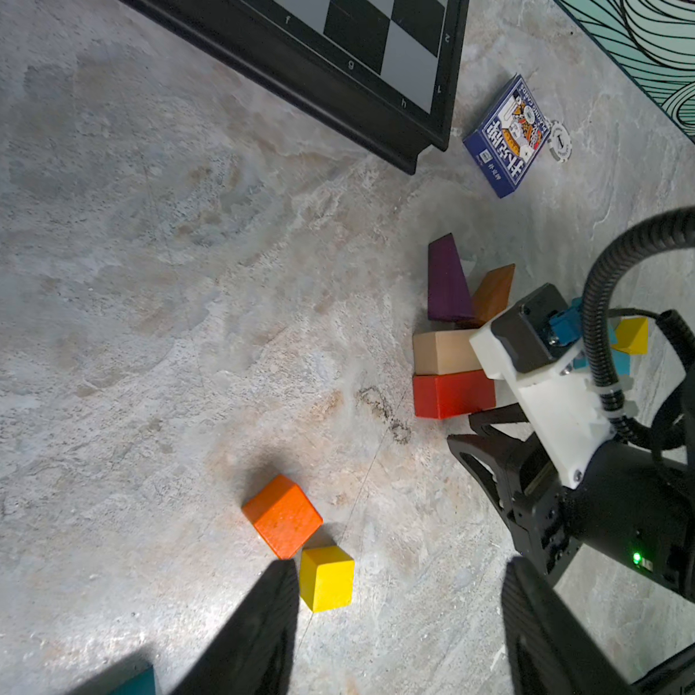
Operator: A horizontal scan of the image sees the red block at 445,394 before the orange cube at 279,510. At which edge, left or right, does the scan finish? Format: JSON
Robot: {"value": "left"}
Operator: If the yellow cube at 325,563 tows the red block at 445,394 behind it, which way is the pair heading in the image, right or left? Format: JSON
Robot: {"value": "left"}
